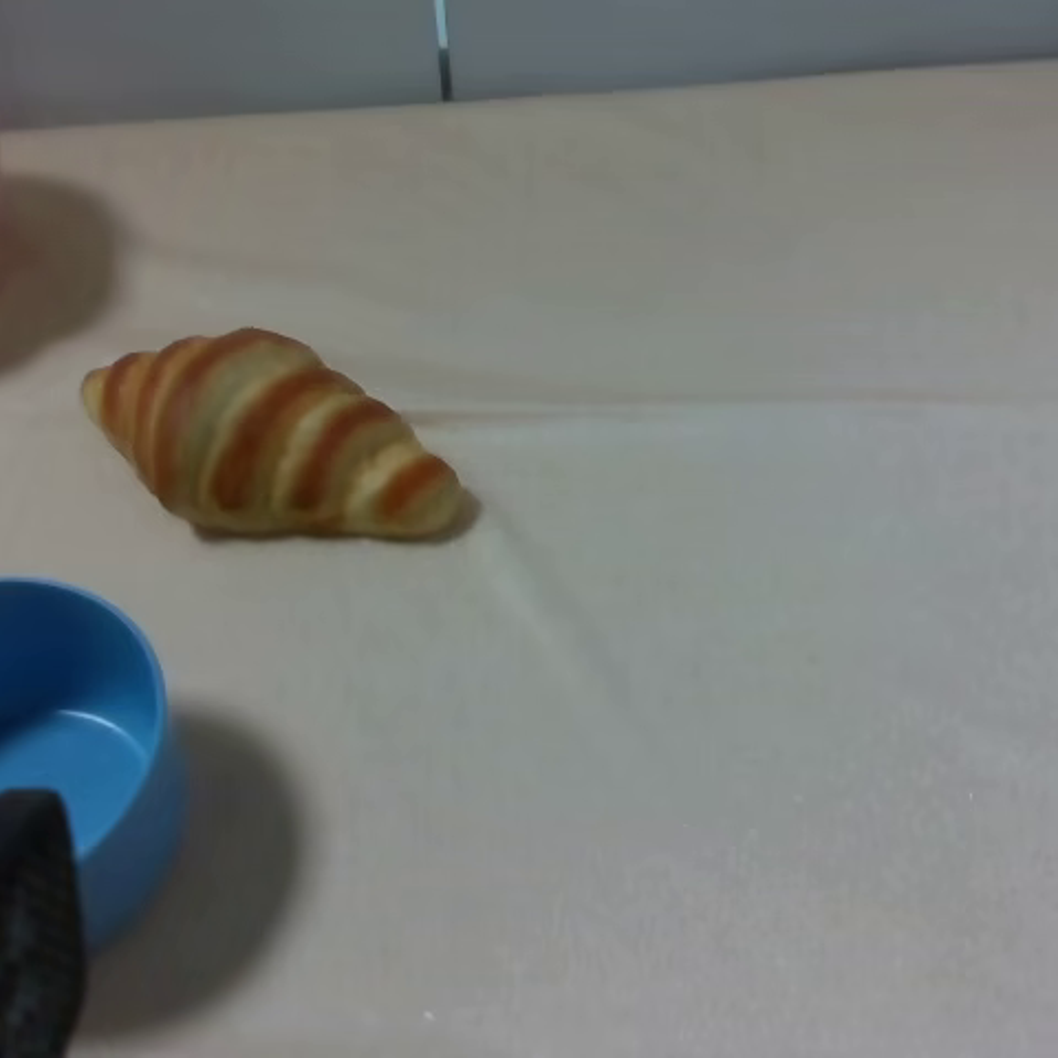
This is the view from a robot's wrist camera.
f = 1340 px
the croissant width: 74mm
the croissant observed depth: 467mm
